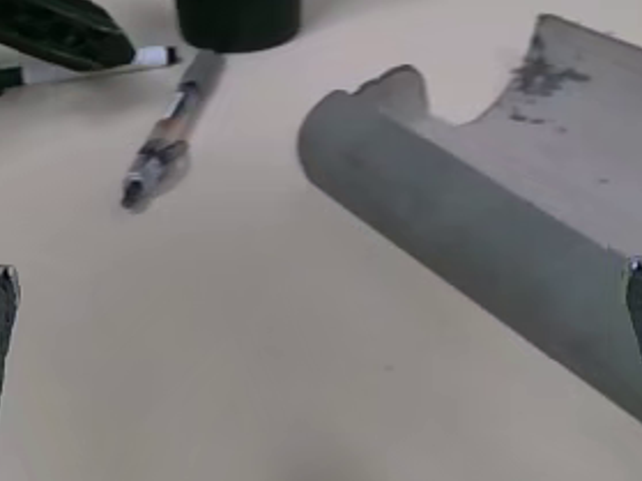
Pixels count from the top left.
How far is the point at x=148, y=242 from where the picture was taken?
Around 0.293 m.

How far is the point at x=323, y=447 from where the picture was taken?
Around 0.214 m.

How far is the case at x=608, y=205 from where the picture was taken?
Around 0.296 m.

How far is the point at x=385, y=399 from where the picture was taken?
Around 0.228 m.

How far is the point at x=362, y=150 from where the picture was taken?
Around 0.287 m.

